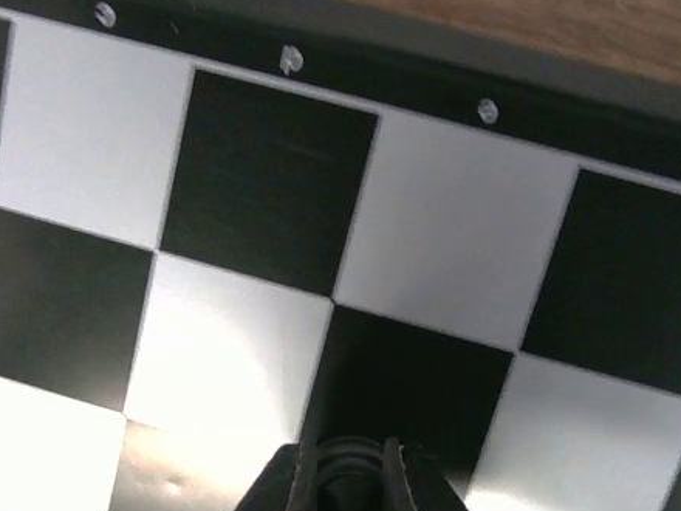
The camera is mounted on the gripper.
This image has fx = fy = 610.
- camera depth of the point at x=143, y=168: 10.2 cm
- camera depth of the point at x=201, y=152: 10.0 cm
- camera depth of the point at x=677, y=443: 10.0 cm
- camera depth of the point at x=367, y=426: 10.5 cm
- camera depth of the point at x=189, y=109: 9.9 cm
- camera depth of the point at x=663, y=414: 9.9 cm
